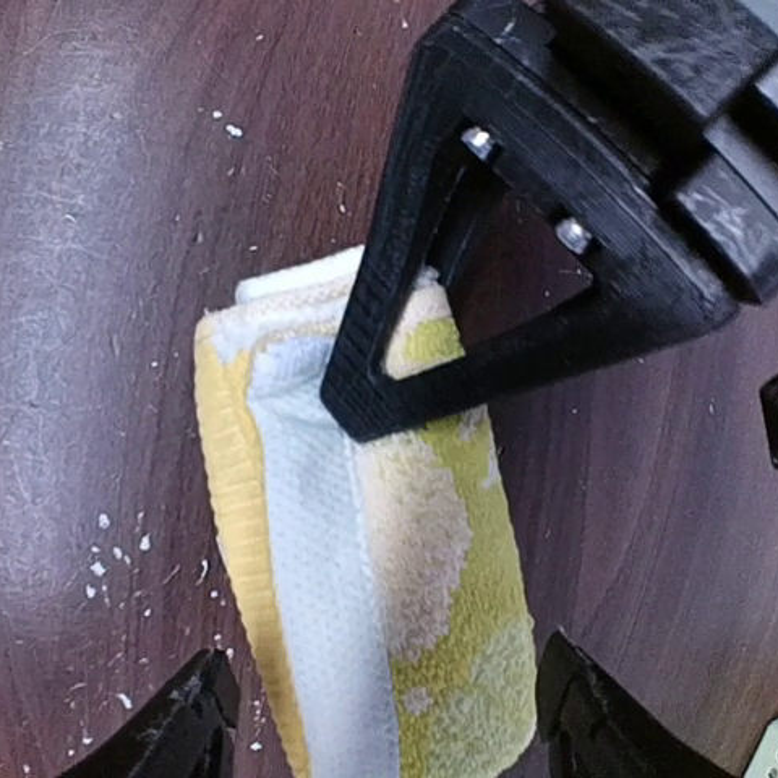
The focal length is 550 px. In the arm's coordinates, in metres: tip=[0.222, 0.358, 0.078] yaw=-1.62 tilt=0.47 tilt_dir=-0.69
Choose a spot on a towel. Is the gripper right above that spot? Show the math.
Towel: at (370, 551)
Spot straight below the gripper: (379, 663)
Gap right in the picture ≈ 0.001 m
Gap up in the picture ≈ 0.022 m
Picture right, in the arm's axes = (cos(yaw), sin(yaw)) = (cos(-1.62), sin(-1.62)) = (-0.049, -0.999)
Picture up, in the arm's axes = (-sin(yaw), cos(yaw)) = (0.999, -0.049)
Move = gap right · picture right + gap up · picture up = 0.001 · (-0.049, -0.999) + 0.022 · (0.999, -0.049) = (0.022, -0.002) m
Target = tip + move = (0.222, 0.358) + (0.022, -0.002) = (0.244, 0.356) m
Distance to move = √(0.022² + (-0.002)²) = 0.022 m
Lined up (within 0.02 m)? 0.022 ≥ 0.02, so no
